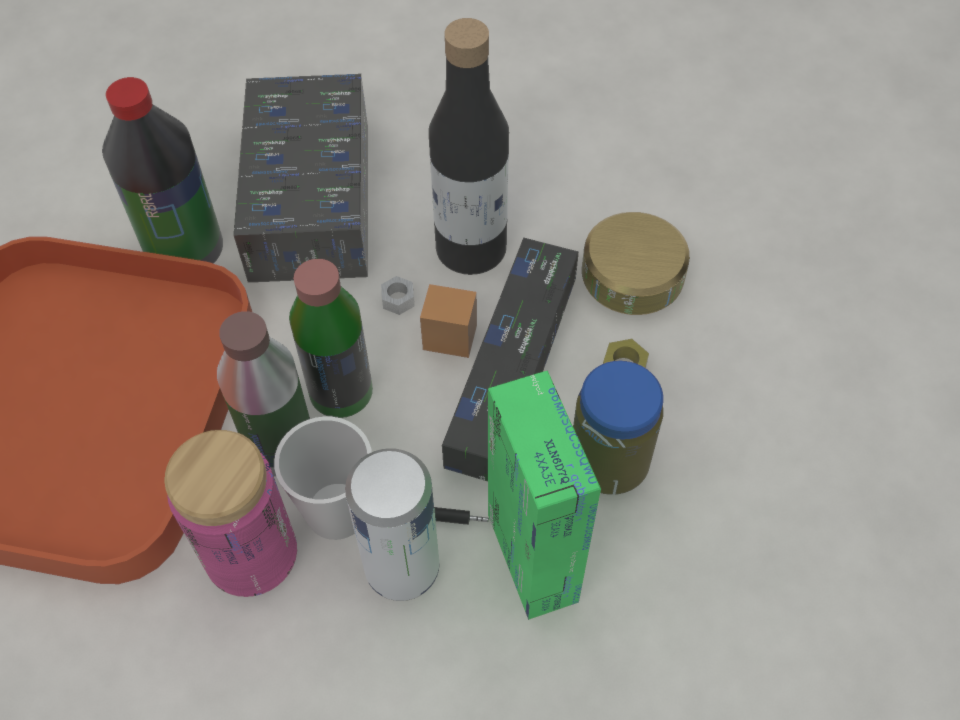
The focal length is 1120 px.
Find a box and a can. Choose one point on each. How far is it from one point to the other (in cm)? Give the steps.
Box: at (303, 176), depth ≈ 90.8 cm
Can: at (635, 263), depth ≈ 89.5 cm
Difference in the image plane ≈ 27.6 cm
Depth difference = 90.8 - 89.5 = 1.3 cm
Straight-line distance = √(difference in the image plane² + depth difference²) = √(27.6² + 1.3²) = 27.6 cm
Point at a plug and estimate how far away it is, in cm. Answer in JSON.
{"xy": [456, 516], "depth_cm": 80.7}
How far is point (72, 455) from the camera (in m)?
0.84
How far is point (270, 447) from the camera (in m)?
0.80
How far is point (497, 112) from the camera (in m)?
0.81
